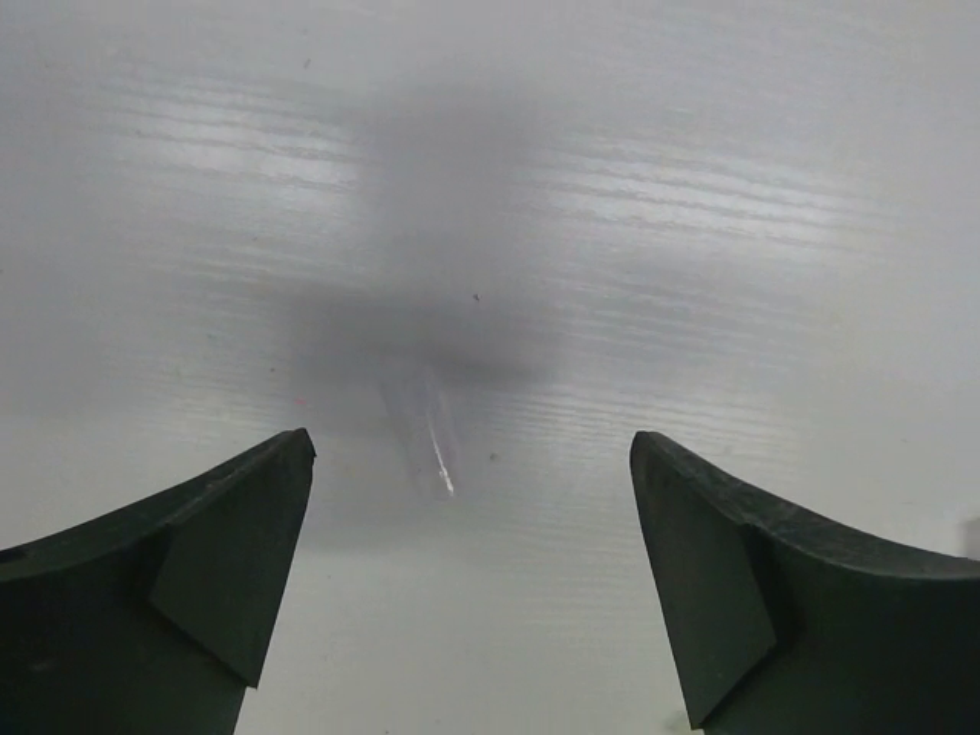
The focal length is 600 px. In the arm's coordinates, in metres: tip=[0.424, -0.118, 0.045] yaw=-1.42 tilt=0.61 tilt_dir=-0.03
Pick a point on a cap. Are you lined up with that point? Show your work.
Cap: at (421, 437)
Spot straight below the gripper: (461, 397)
Error right in the image ≈ -0.012 m
Error up in the image ≈ -0.012 m
Image right, in the arm's axes = (cos(yaw), sin(yaw)) = (cos(-1.42), sin(-1.42)) = (0.150, -0.989)
Image up, in the arm's axes = (-sin(yaw), cos(yaw)) = (0.989, 0.150)
Move = error right × image right + error up × image up = -0.012 × (0.150, -0.989) + (-0.012) × (0.989, 0.150) = (-0.014, 0.010) m
Goal = tip + move = (0.424, -0.118) + (-0.014, 0.010) = (0.410, -0.108) m
Distance to move = √((-0.014)² + 0.010²) = 0.017 m
Lined up (within 0.02 m)? 0.017 < 0.02, so yes
